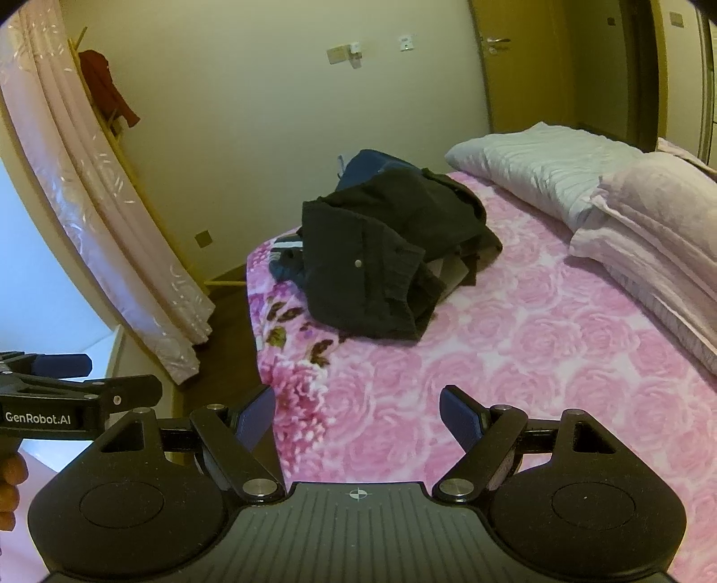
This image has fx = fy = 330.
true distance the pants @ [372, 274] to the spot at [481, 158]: 67 centimetres
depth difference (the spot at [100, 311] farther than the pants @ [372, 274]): 34 centimetres
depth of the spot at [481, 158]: 95 centimetres
